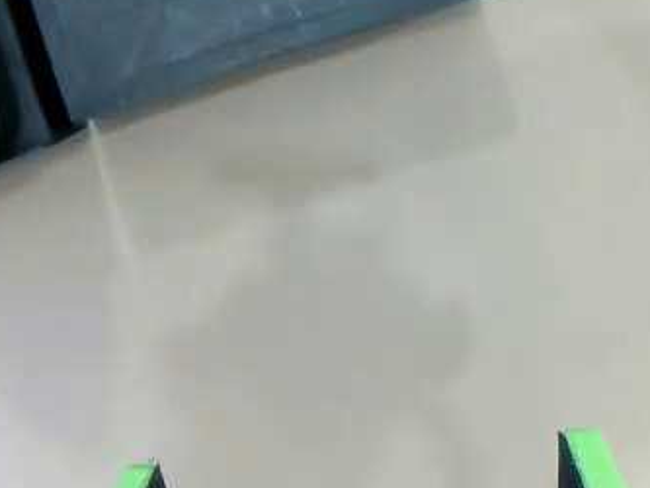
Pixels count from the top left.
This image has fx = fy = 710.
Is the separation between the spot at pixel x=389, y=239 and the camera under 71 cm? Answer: yes
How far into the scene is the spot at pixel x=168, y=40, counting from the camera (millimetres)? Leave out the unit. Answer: 306
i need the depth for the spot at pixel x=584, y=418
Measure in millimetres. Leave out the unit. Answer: 379
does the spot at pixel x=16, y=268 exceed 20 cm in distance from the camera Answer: yes
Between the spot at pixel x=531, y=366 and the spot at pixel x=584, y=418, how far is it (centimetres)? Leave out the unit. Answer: 4.7
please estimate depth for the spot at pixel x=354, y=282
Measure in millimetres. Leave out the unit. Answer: 376
